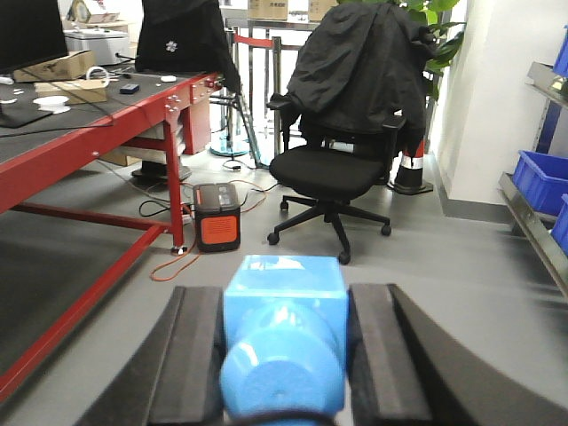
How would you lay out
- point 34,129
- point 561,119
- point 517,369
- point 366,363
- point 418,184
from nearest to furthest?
point 366,363 → point 34,129 → point 517,369 → point 561,119 → point 418,184

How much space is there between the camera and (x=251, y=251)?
2.066 meters

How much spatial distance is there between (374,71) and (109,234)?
1476 mm

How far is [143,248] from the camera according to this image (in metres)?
1.886

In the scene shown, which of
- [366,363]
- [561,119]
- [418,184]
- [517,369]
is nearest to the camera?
[366,363]

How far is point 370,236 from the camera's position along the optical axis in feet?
7.254

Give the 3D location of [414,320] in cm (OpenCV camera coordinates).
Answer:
(2.8, 2.5, 9.1)

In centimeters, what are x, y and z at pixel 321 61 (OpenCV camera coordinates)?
(20.3, -65.6, 210.9)

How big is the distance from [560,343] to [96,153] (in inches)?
67.42

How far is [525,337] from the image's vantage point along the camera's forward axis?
1.627m

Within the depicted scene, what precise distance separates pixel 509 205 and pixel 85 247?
1932 mm

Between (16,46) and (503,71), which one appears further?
(503,71)

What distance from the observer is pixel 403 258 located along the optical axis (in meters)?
2.044

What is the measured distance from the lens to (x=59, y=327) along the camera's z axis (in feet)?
4.706

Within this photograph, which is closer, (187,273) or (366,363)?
(366,363)

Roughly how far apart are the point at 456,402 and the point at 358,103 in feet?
6.854

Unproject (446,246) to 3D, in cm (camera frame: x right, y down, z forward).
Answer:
(81.2, 22.6, 215.1)

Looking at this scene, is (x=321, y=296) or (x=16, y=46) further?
(x=16, y=46)

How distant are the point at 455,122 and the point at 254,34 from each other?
1.395 meters

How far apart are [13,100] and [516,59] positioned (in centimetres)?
204.3

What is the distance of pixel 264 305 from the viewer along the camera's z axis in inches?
3.84

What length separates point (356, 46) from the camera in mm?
2041

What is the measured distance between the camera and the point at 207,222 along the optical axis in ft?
6.474
